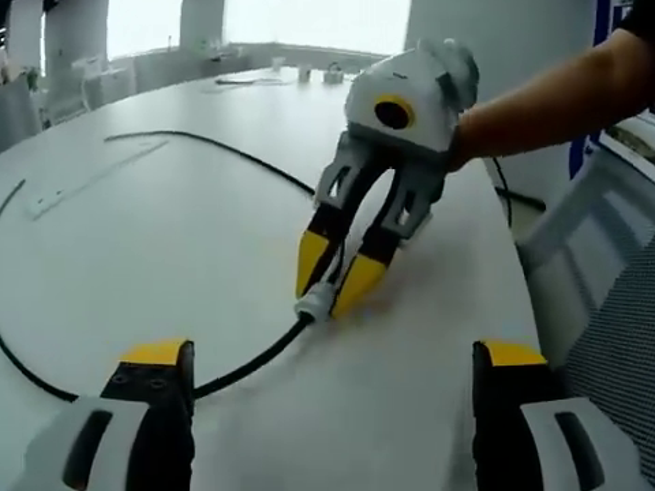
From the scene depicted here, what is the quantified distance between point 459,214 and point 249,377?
1.008 ft

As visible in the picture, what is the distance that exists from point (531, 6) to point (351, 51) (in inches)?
63.47

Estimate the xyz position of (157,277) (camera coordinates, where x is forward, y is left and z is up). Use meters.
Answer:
(0.212, 0.142, -0.030)

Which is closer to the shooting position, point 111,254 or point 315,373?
point 315,373

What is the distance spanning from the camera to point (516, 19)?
1325mm

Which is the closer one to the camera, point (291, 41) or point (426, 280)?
point (426, 280)

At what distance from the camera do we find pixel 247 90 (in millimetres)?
899

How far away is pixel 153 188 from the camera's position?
0.32 m

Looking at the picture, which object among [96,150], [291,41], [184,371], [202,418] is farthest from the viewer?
[291,41]

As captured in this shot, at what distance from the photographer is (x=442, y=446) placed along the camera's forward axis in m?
0.13

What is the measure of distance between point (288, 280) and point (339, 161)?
0.335 ft

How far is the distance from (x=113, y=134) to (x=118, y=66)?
362.7 centimetres

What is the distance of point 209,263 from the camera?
23.4cm

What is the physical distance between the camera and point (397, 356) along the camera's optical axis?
18.5 centimetres

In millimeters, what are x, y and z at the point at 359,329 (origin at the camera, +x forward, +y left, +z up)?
(201, -23, -61)

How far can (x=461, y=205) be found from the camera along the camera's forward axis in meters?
0.37

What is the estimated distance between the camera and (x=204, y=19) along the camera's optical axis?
6.803 ft

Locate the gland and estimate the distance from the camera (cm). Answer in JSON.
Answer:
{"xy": [317, 302], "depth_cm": 18.3}
